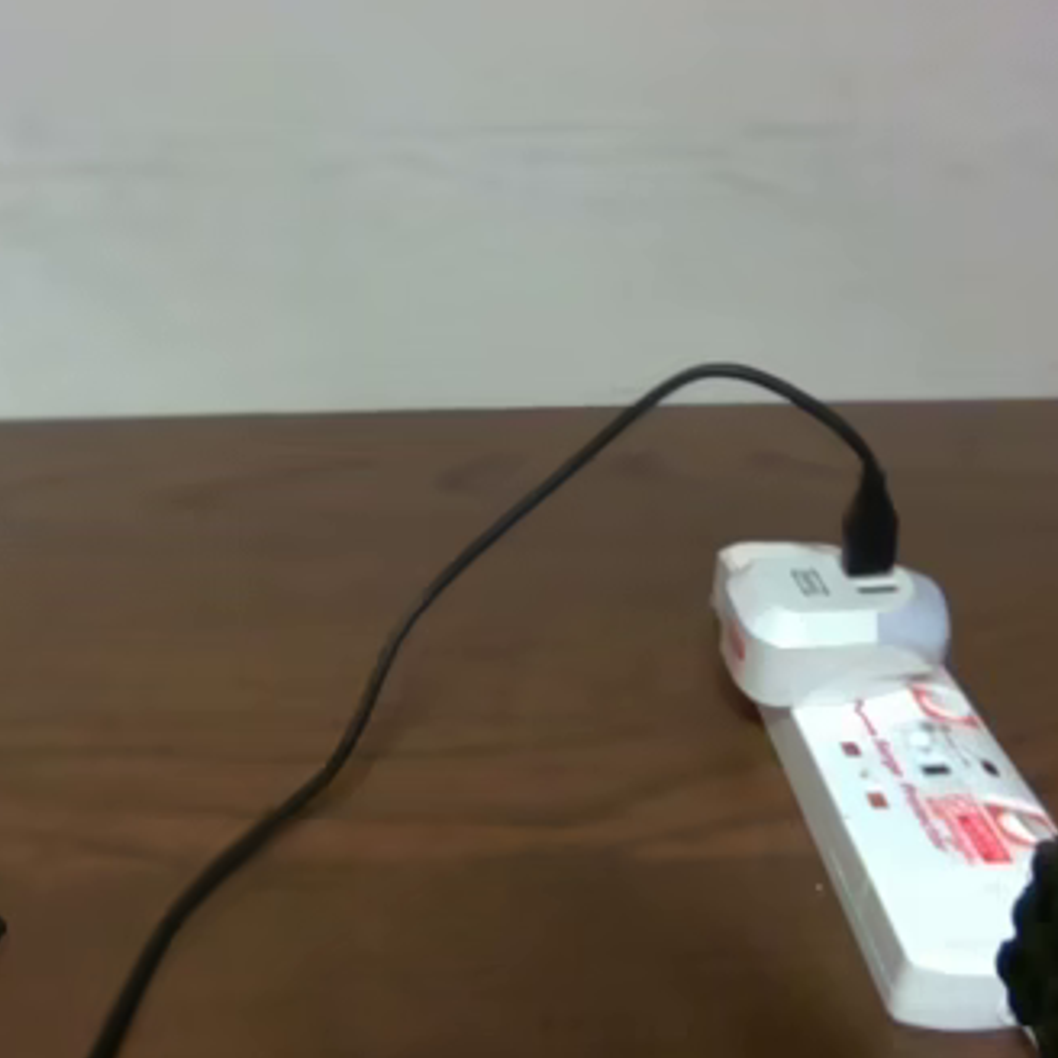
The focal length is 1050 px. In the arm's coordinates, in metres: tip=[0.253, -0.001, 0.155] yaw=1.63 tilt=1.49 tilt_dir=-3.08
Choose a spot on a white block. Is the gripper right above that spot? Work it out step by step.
White block: at (833, 601)
Where the gripper would land: below the image
Offset right in the image ~ 0.112 m
Offset up in the image ~ 0.225 m
Image right, in the arm's axes = (cos(yaw), sin(yaw)) = (cos(1.63), sin(1.63)) = (-0.059, 0.998)
Image up, in the arm's axes = (-sin(yaw), cos(yaw)) = (-0.998, -0.059)
Move = offset right * image right + offset up * image up = 0.112 * (-0.059, 0.998) + 0.225 * (-0.998, -0.059) = (-0.231, 0.099) m
Goal = tip + move = (0.253, -0.001) + (-0.231, 0.099) = (0.022, 0.098) m
Distance to move = sqrt((-0.231)**2 + 0.099**2) = 0.251 m
Lined up (within 0.02 m)? 0.251 >= 0.02, so no
